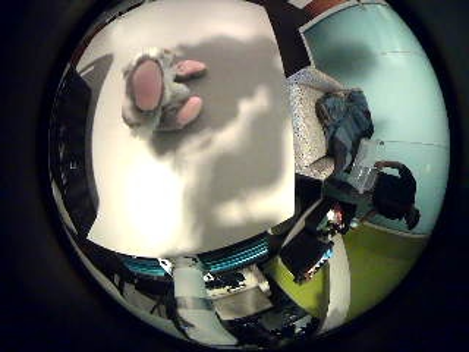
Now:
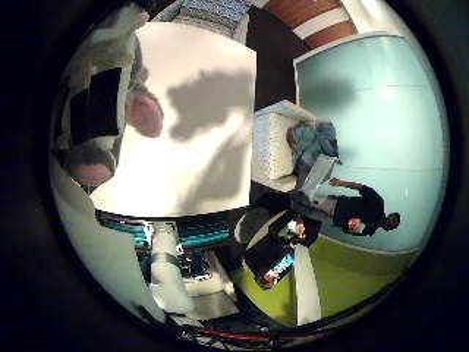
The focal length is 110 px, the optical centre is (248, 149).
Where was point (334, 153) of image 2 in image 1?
[370, 126]
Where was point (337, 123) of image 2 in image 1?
[363, 92]
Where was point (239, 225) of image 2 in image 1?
hidden
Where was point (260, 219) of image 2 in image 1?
hidden
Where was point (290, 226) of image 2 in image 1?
[329, 217]
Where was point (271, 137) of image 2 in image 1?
[300, 113]
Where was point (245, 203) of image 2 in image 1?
[290, 214]
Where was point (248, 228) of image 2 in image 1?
hidden
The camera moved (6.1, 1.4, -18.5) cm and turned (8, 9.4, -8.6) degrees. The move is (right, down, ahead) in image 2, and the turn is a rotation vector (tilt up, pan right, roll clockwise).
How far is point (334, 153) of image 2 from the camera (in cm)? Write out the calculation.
Same point in image 1: (370, 126)
Lens distortion: too large to triangulate
Estimated depth ≈ 99.6 cm
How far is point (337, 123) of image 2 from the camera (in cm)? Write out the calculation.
Same point in image 1: (363, 92)
Lens distortion: too large to triangulate
Estimated depth ≈ 146.9 cm
